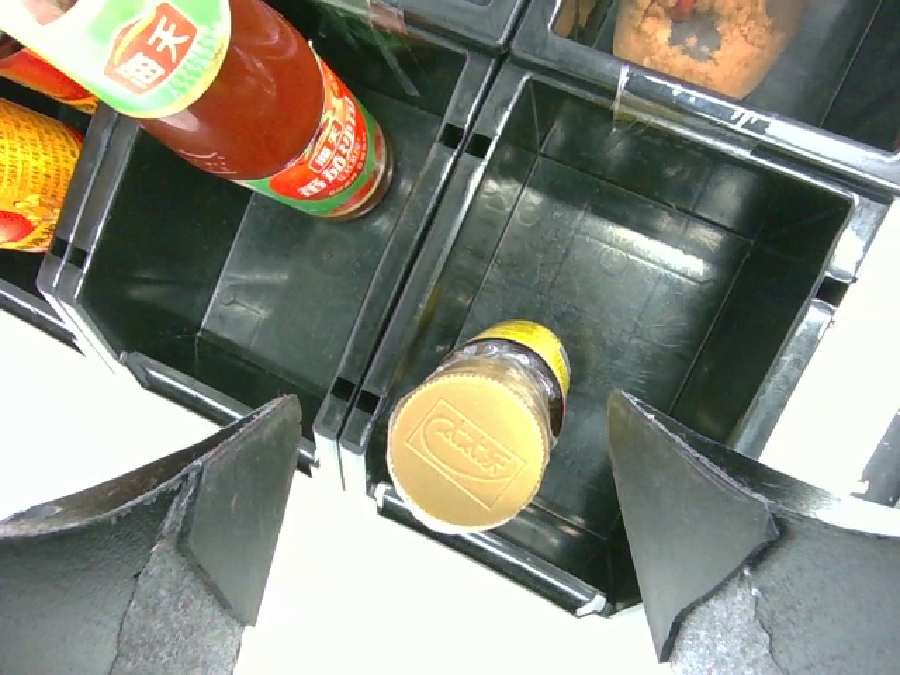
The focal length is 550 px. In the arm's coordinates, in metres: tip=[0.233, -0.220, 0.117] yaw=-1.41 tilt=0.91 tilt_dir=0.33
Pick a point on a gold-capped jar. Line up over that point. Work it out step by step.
Gold-capped jar: pixel (468, 443)
Going straight down, the gripper lands at: (451, 408)
Gap right in the picture ≈ 0.015 m
Gap up in the picture ≈ 0.000 m
Picture right, in the arm's axes = (cos(yaw), sin(yaw)) = (cos(-1.41), sin(-1.41)) = (0.160, -0.987)
Picture up, in the arm's axes = (-sin(yaw), cos(yaw)) = (0.987, 0.160)
Move = gap right × picture right + gap up × picture up = 0.015 × (0.160, -0.987) + 0.000 × (0.987, 0.160) = (0.002, -0.015) m
Target = tip + move = (0.233, -0.220) + (0.002, -0.015) = (0.235, -0.235) m
Length of the move = √(0.002² + (-0.015)²) = 0.015 m
Lined up before moving (within 0.02 m)? 0.015 < 0.02, so yes
